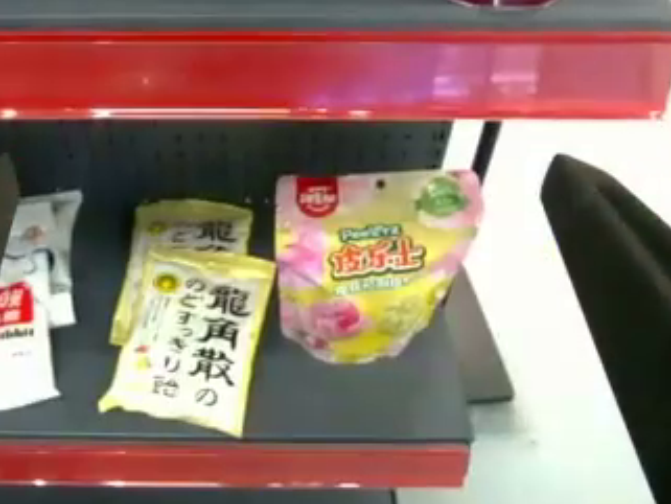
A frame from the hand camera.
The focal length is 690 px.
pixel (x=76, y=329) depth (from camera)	0.670 m
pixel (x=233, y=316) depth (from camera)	0.681 m
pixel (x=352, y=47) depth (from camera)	0.307 m
